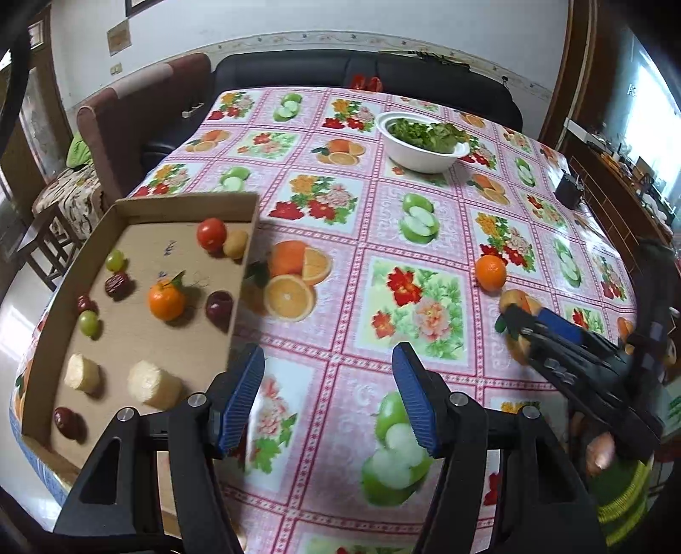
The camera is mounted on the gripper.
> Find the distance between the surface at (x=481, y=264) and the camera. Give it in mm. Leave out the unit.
223
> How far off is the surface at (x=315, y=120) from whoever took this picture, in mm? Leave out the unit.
418
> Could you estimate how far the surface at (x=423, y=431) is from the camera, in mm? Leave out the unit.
71
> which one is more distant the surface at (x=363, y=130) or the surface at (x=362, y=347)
surface at (x=363, y=130)
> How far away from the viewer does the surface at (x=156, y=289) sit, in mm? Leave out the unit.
179
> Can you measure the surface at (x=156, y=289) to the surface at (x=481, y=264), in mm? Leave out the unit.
290
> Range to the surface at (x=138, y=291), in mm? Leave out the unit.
209
